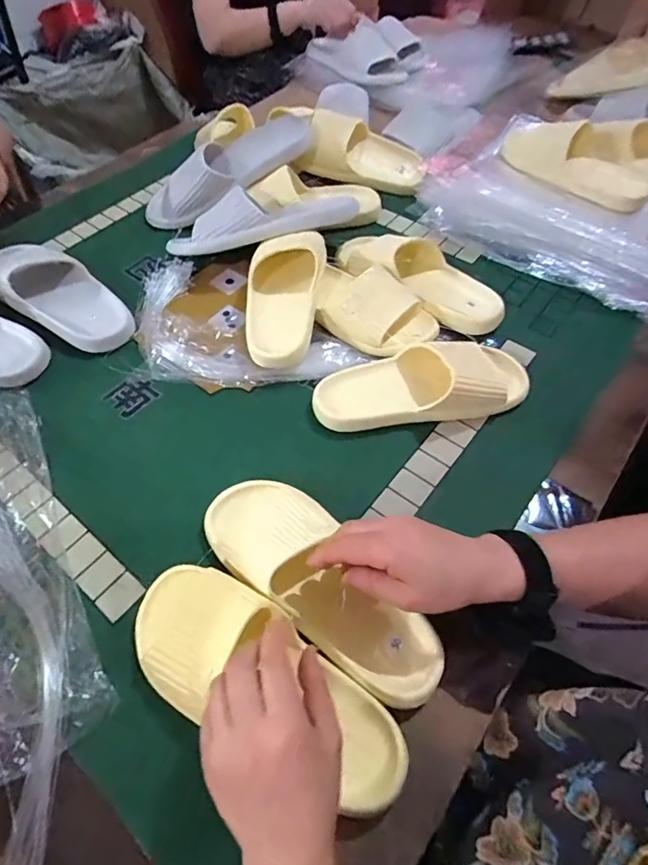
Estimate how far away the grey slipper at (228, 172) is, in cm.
80.8
